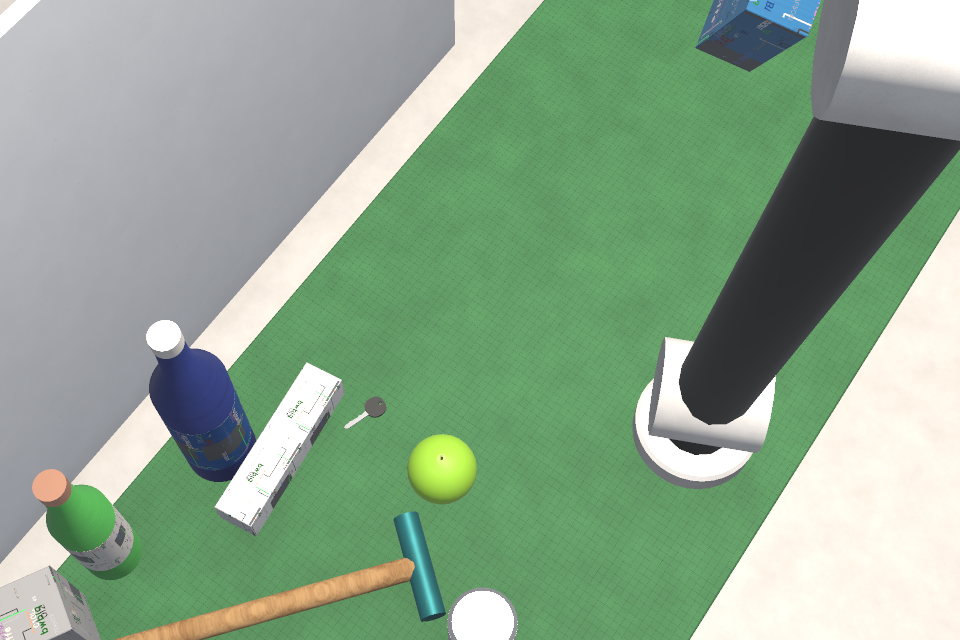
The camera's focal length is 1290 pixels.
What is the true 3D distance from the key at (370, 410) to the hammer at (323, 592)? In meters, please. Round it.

approximately 0.2 m

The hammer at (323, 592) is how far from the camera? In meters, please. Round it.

approximately 1.3 m

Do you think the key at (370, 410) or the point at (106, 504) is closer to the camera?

the point at (106, 504)

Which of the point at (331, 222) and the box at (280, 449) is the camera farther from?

the point at (331, 222)

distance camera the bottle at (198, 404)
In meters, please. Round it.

approximately 1.2 m

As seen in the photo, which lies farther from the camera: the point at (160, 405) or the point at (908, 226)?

the point at (908, 226)

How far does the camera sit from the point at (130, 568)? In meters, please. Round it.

approximately 1.3 m

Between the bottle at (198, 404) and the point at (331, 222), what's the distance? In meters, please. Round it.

approximately 1.0 m

